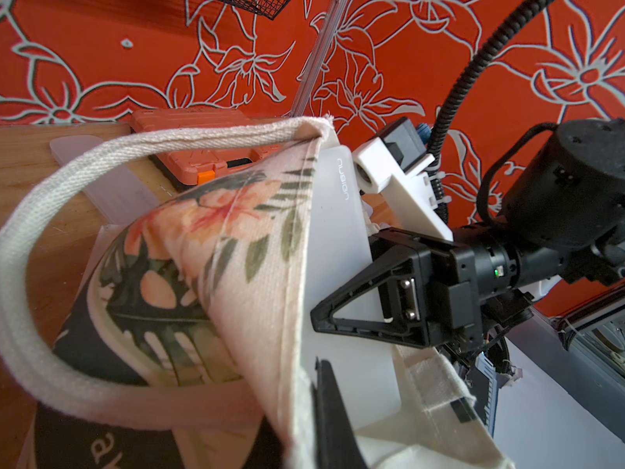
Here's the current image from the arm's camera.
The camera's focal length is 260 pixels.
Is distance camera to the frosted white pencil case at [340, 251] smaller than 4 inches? no
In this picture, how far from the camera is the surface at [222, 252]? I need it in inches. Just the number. 3.8
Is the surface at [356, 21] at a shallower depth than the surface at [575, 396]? no
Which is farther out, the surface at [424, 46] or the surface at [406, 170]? surface at [424, 46]
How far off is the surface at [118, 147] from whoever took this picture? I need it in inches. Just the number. 4.7
